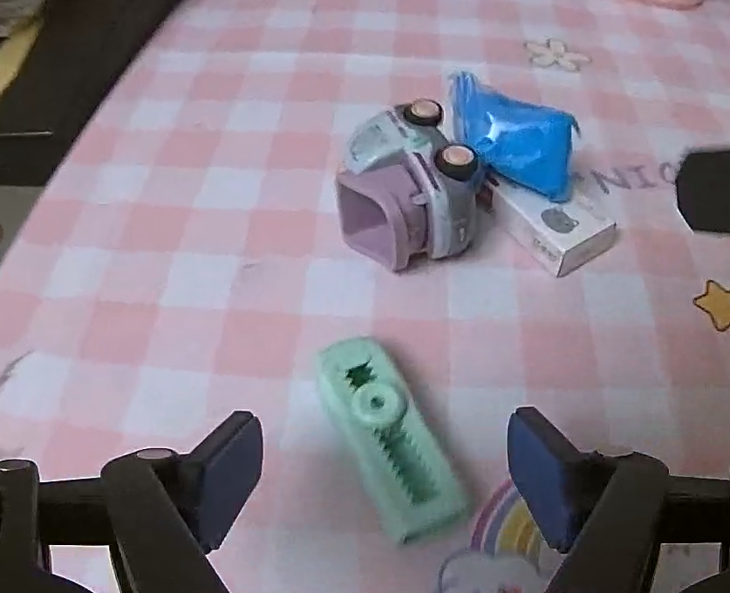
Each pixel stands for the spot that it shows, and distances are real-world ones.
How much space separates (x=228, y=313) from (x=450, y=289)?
0.271 feet

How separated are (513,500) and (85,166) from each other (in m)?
0.241

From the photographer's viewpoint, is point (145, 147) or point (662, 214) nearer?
point (662, 214)

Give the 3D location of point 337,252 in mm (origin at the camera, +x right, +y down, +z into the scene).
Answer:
(-11, -17, 254)

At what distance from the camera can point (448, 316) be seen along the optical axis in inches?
9.22

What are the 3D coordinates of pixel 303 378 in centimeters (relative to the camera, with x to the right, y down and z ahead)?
(-2.1, 2.8, 21.7)

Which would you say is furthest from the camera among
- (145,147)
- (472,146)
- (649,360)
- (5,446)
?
(145,147)

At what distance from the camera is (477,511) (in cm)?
18.8

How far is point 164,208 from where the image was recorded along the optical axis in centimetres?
27.0

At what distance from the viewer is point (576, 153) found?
0.295m

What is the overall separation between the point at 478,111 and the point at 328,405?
124mm

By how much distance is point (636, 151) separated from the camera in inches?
11.74

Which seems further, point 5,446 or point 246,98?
point 246,98

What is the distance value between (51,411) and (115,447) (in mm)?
30

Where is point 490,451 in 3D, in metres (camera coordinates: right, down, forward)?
(0.039, 0.049, 0.200)

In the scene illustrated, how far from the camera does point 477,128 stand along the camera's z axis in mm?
241

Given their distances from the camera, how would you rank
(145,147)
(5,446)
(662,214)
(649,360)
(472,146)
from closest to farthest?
(5,446) < (649,360) < (472,146) < (662,214) < (145,147)

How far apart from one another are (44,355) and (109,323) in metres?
0.028

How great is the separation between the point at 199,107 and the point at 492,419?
8.50 inches

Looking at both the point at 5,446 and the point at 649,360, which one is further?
the point at 649,360

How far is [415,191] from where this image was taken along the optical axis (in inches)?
8.91

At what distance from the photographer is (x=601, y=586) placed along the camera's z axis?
0.213 ft

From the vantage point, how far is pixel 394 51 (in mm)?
352
